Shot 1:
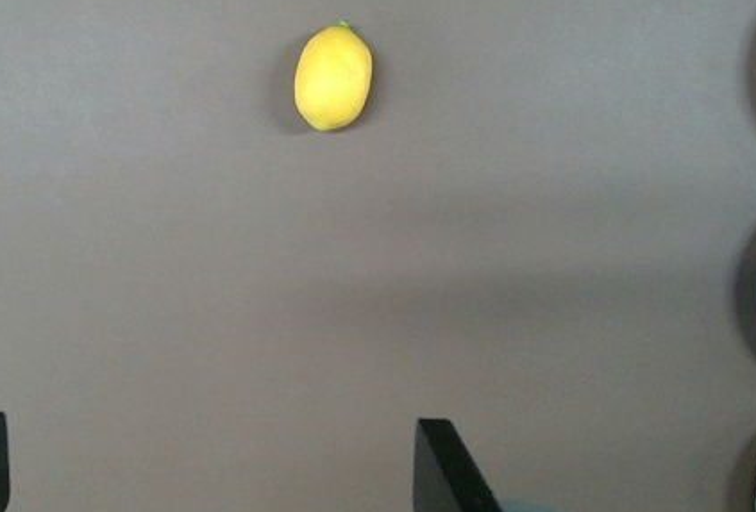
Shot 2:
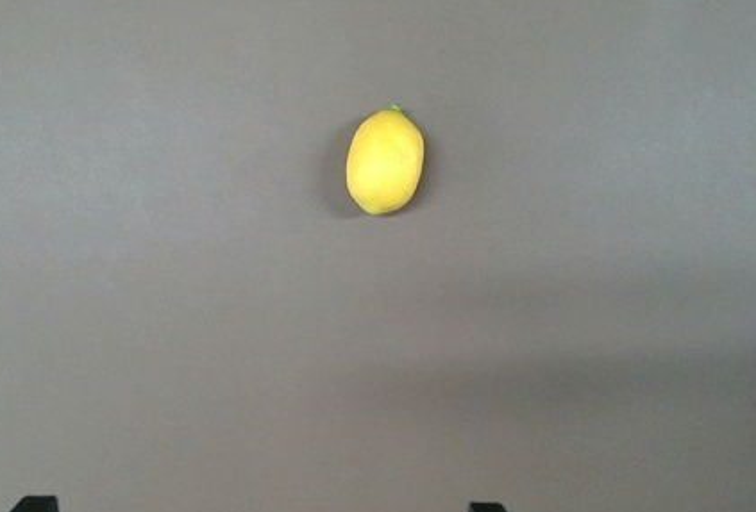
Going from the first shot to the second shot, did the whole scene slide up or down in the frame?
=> Down
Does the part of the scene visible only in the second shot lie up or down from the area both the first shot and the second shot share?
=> Up
